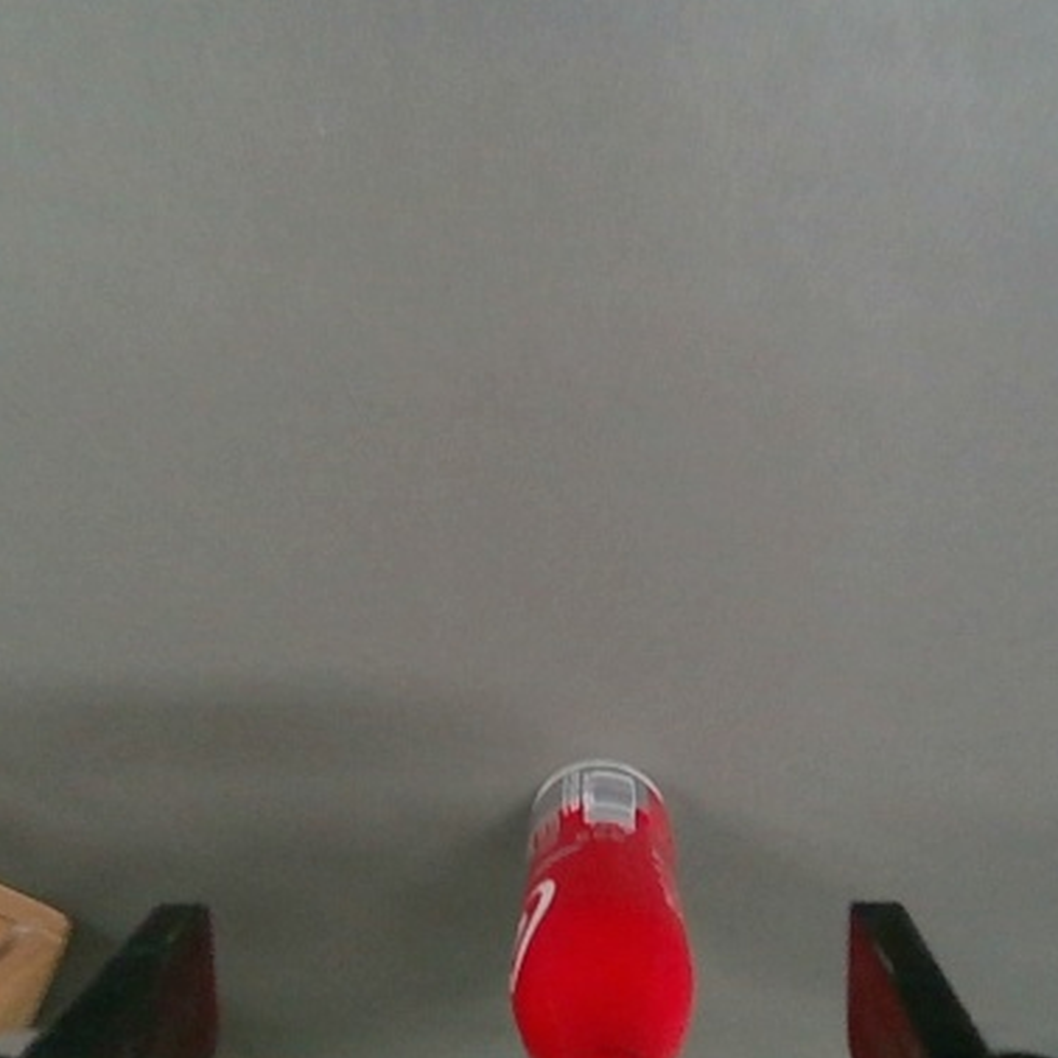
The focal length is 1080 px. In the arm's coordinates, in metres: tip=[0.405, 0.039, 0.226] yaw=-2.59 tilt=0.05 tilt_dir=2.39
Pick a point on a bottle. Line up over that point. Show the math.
Bottle: pixel (603, 958)
Going straight down, the gripper lands at: (553, 584)
Gap right in the picture ~ 0.013 m
Gap up in the picture ~ -0.074 m
Picture right, in the arm's axes = (cos(yaw), sin(yaw)) = (cos(-2.59), sin(-2.59)) = (-0.852, -0.524)
Picture up, in the arm's axes = (-sin(yaw), cos(yaw)) = (0.524, -0.852)
Move = gap right * picture right + gap up * picture up = 0.013 * (-0.852, -0.524) + (-0.074) * (0.524, -0.852) = (-0.050, 0.056) m
Target = tip + move = (0.405, 0.039) + (-0.050, 0.056) = (0.355, 0.095) m
Length of the move = sqrt((-0.050)**2 + 0.056**2) = 0.075 m
Lined up already (within 0.02 m)? 0.075 >= 0.02, so no
